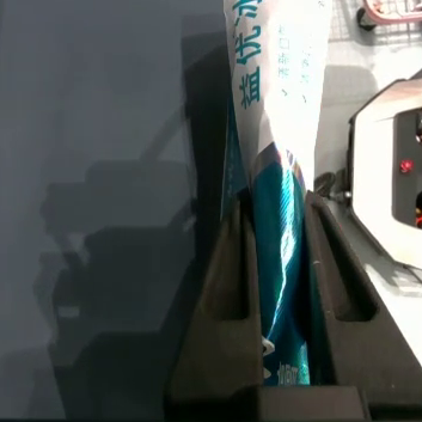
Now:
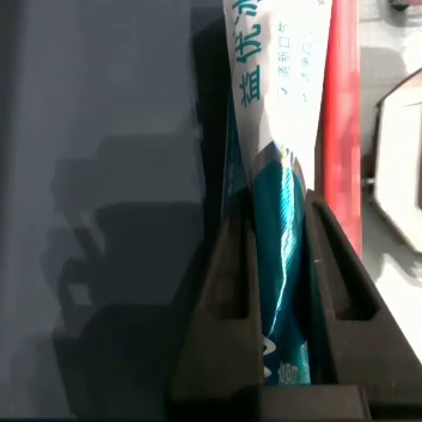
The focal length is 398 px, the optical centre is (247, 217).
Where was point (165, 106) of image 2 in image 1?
[130, 136]
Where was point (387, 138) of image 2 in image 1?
[361, 152]
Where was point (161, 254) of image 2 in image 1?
[131, 275]
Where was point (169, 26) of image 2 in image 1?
[132, 62]
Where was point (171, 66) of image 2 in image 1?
[135, 98]
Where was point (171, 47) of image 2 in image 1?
[135, 81]
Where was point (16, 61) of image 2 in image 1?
out of view
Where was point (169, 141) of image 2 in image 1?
[135, 168]
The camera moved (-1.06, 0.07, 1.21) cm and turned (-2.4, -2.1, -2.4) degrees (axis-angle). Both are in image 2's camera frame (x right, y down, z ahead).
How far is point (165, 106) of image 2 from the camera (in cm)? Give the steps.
Match in image 1: (130, 136)
Lens distortion: small
With the camera's turn undone = (130, 136) rotated by (2.4, 2.1, 2.4) degrees = (148, 115)
Parallax in x = 148 − 165 = -17 px
Pixels from centre = 148 − 247 = -99 px
Depth = (focal length × move right − pixels from centre × move ahead) ÷ parallax = (398 × (-1.06) − (-99) × 1.21) ÷ (-17) = (-421.88 − (-119.79)) ÷ (-17) = -302.09 ÷ (-17) = 17.8 cm
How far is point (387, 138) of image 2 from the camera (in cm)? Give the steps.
Match in image 1: (361, 152)
Lens distortion: small
With the camera's turn undone = (361, 152) rotated by (2.4, 2.1, 2.4) degrees = (381, 139)
Parallax in x = 381 − 387 = -6 px, too small to triangulate
Estimated depth ≈ 87.0 cm
